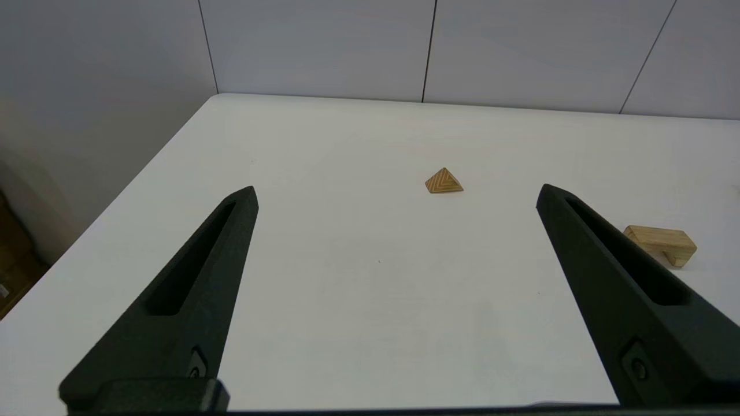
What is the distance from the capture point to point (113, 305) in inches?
12.97

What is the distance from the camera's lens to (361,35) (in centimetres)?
64.9

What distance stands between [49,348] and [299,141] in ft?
1.268

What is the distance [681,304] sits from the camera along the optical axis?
7.6 cm

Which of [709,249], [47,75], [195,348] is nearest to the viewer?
[195,348]

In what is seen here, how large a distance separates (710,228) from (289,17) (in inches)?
27.23

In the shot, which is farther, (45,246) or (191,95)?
(45,246)

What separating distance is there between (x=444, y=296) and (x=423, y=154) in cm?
26.8

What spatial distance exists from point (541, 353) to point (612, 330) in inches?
10.54

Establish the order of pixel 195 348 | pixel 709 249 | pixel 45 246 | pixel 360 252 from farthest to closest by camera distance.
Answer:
pixel 45 246 > pixel 709 249 > pixel 360 252 > pixel 195 348

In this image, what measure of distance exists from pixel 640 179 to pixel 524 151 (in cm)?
17.0

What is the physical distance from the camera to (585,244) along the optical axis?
0.318 ft

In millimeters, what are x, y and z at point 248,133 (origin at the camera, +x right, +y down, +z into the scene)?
(-201, -127, 590)

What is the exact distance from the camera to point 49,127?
0.771m

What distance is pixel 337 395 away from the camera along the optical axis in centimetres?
28.2

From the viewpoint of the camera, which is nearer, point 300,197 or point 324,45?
point 300,197

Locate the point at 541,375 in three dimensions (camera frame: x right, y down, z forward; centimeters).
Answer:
(13.6, 13.3, 30.4)

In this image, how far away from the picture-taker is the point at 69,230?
3.152 feet

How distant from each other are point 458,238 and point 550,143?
311 mm

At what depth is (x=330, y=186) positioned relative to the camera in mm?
490

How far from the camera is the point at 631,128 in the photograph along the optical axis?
0.684 metres

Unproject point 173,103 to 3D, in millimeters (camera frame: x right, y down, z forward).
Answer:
(-401, -217, 734)

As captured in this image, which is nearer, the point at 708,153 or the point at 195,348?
the point at 195,348
